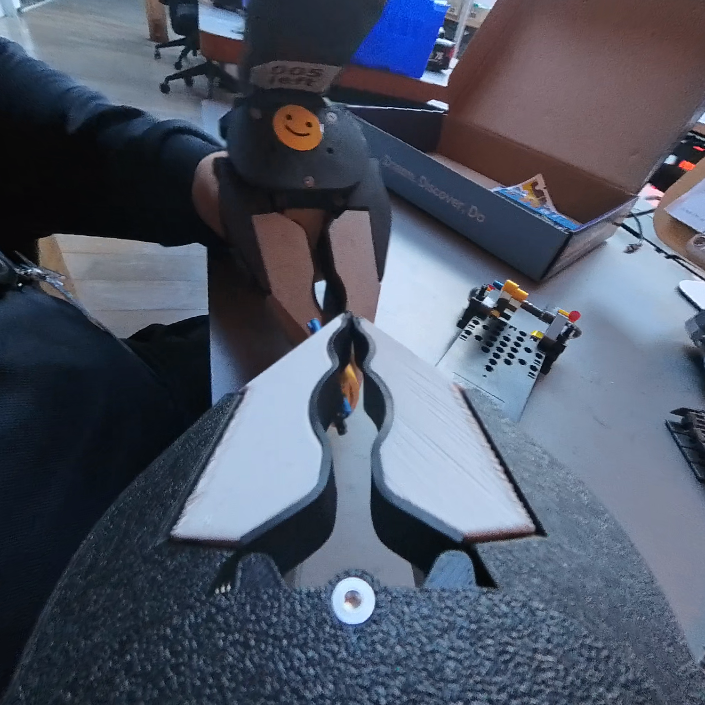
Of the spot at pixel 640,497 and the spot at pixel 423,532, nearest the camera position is the spot at pixel 423,532.
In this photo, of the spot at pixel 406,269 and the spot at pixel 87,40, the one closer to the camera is the spot at pixel 406,269.
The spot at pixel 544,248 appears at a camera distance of 36.9 centimeters.
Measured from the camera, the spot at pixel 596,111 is 50.9 centimeters away.
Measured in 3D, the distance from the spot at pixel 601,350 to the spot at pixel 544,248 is 11.3 centimeters.
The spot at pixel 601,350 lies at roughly 32.3 centimeters from the camera.
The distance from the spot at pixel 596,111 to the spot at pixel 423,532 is 64.8 centimeters.
